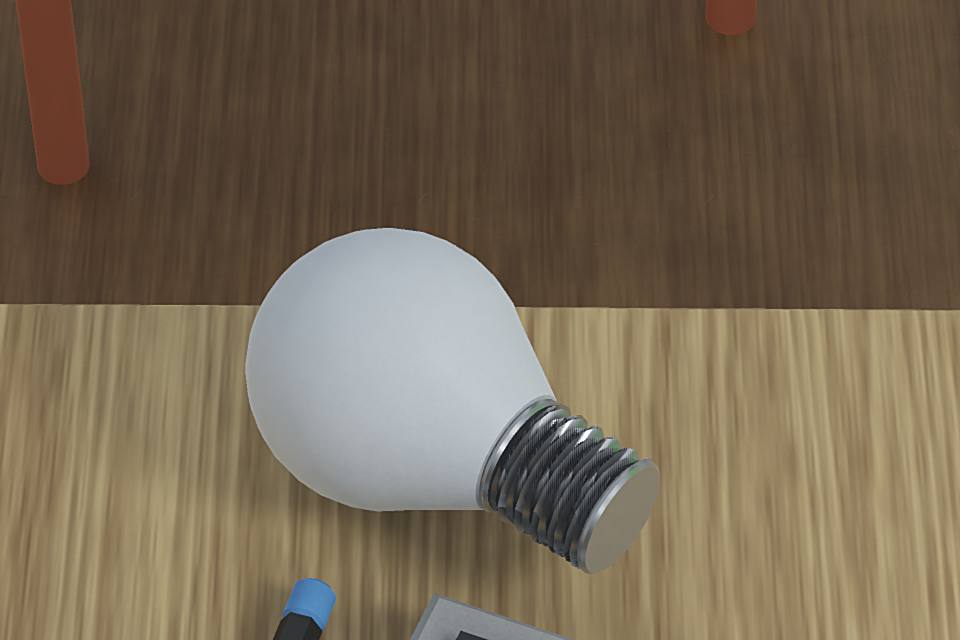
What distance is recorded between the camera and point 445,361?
72.0cm

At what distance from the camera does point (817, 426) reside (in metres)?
0.772

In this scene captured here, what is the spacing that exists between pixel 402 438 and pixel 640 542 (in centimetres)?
6.1

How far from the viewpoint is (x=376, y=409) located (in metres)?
0.718

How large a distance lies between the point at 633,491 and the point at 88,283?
126.8 centimetres

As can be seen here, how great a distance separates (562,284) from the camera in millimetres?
1964

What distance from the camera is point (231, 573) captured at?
29.44 inches

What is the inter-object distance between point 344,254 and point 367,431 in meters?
0.036

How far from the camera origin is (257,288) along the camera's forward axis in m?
1.962

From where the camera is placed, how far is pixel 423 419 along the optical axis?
0.719m

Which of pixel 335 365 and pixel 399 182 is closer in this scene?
pixel 335 365

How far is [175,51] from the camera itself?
2.071 meters

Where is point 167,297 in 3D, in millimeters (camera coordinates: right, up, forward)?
(-163, 12, 1957)

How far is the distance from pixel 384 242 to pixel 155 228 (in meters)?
1.265

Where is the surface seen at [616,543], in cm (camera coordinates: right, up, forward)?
(2.6, -4.3, 72.5)

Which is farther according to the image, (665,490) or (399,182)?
(399,182)

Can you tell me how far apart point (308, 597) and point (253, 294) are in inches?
48.43

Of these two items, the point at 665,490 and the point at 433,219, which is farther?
the point at 433,219

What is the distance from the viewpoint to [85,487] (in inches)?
29.98

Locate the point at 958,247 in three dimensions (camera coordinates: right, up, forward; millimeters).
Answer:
(252, 38, 1981)
